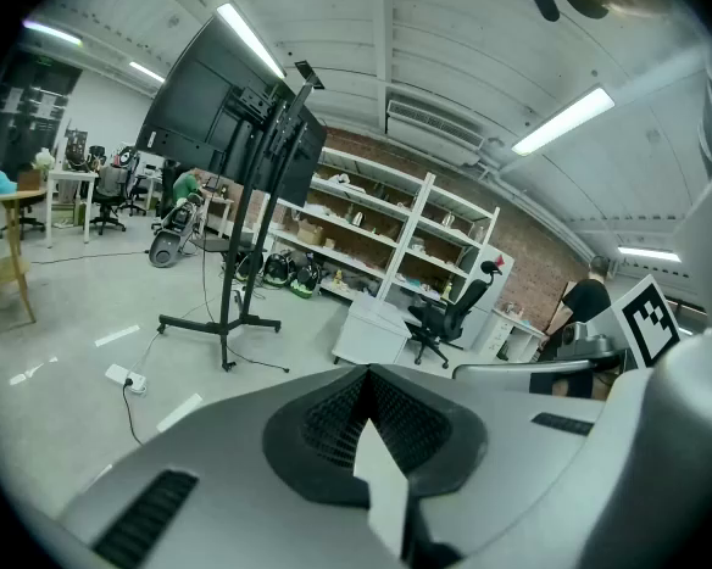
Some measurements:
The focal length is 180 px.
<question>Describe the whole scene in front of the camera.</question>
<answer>A wide-angle view shows a bright workshop or lab with a pale, shiny floor, a brick wall and long ceiling lights. A large screen on a black wheeled stand faces away from the camera, with white shelves full of assorted items behind it. People are visible on the left and right sides, and grey and black robot parts fill the foreground.</answer>
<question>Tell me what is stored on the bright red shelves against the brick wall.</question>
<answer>The shelves are white, and they hold assorted small items.</answer>
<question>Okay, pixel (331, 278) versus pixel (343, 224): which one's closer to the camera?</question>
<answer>pixel (343, 224)</answer>
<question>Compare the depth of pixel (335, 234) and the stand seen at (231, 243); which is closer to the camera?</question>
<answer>the stand seen at (231, 243)</answer>
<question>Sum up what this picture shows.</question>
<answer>It shows an indoor workshop with desks, chairs, shelving and a screen on a stand, seen through a wide-angle lens over some robot parts.</answer>
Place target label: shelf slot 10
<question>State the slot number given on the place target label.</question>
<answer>Slot 10.</answer>
